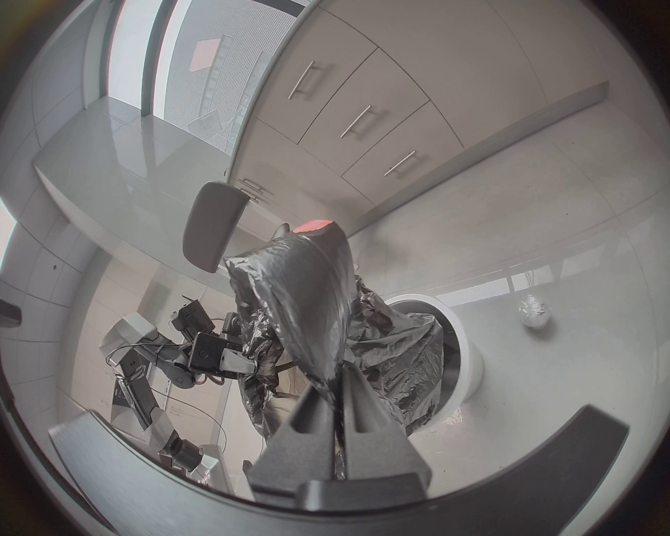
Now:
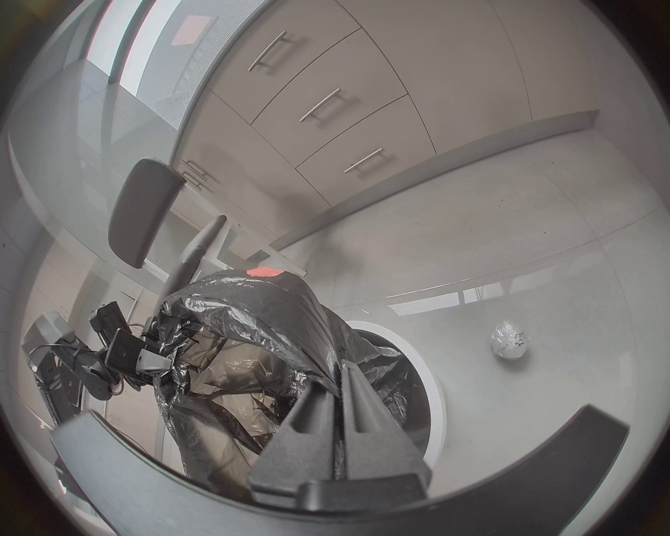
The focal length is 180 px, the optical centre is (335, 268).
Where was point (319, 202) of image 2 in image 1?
[364, 203]
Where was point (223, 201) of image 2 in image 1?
[279, 210]
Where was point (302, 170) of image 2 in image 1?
[346, 177]
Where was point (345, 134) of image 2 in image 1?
[381, 142]
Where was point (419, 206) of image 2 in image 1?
[455, 198]
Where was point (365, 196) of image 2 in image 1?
[405, 193]
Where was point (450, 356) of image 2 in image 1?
[486, 328]
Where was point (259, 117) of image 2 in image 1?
[304, 137]
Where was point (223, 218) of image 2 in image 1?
[286, 225]
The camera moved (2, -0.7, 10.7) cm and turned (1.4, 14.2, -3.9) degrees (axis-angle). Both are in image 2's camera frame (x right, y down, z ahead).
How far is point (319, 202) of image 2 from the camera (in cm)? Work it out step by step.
Same point in image 1: (364, 203)
Lens distortion: small
Corrected for the turn = (364, 203) rotated by (-1.4, -14.2, 3.9) degrees = (323, 209)
Parallax in y = 209 - 202 = 7 px, too small to triangulate
Estimated depth ≈ 74.0 cm
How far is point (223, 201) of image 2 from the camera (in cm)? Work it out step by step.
Same point in image 1: (279, 210)
Lens distortion: too large to triangulate
Estimated depth ≈ 77.1 cm
